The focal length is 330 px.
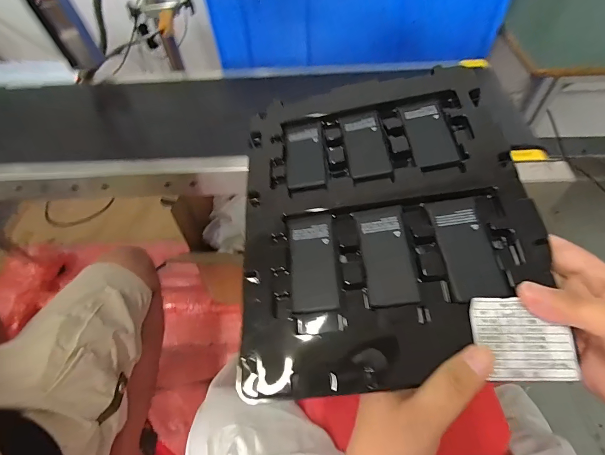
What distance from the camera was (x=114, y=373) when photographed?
1.688ft

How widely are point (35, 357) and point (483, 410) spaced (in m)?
0.644

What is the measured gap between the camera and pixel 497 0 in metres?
0.600

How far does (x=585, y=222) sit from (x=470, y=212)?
138.4 cm

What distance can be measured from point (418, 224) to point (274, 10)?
577mm

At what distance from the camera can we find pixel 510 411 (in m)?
0.692

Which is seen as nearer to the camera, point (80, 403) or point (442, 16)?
point (80, 403)

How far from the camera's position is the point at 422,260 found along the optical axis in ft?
0.786

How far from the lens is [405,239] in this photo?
24.8 cm

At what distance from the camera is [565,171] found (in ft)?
1.304

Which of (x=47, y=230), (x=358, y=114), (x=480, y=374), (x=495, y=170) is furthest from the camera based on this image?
(x=47, y=230)

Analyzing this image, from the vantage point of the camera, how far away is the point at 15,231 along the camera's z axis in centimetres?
134.8

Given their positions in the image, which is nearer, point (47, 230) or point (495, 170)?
point (495, 170)

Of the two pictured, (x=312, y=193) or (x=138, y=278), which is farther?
(x=138, y=278)

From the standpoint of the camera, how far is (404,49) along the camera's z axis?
688 mm

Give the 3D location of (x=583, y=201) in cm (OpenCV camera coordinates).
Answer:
(106.1, -10.0, 125.9)

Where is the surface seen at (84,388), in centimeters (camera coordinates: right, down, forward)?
(-30.6, 22.6, 46.8)

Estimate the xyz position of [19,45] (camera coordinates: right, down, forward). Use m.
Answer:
(-0.952, -0.610, 1.121)

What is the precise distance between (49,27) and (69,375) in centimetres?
48.9

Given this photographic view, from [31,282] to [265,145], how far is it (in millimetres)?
1173

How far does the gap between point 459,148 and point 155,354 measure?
2.188 ft

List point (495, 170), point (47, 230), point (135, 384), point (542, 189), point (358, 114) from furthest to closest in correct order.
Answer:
point (47, 230)
point (542, 189)
point (135, 384)
point (358, 114)
point (495, 170)

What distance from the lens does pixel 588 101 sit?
1317mm
